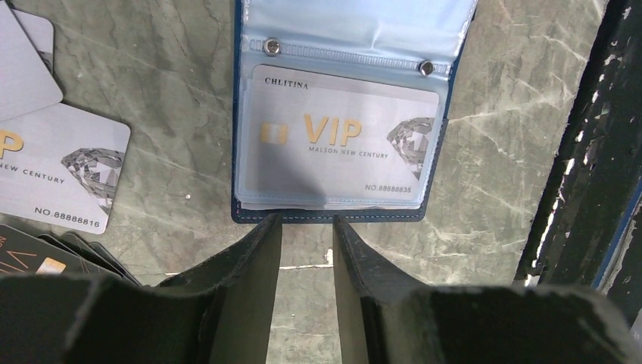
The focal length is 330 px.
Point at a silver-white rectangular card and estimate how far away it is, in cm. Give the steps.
Location: (340, 134)
Opposite edges: (240, 131), (430, 161)
Size in the image = sqrt((430 - 240)**2 + (161 - 131)**2) = 192 px
Physical size ~ 9.2 cm
Depth = focal length * physical size / size in the image = 330 * 9.2 / 192 = 15.8 cm
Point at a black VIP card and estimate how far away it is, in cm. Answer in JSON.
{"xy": [27, 255], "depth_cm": 14.4}
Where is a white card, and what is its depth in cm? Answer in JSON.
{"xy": [63, 144], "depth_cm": 13.3}
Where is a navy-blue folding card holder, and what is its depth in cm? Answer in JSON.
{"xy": [369, 215], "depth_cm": 17.2}
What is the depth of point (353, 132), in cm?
14.9
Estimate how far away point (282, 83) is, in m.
0.135
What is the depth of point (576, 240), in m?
0.219
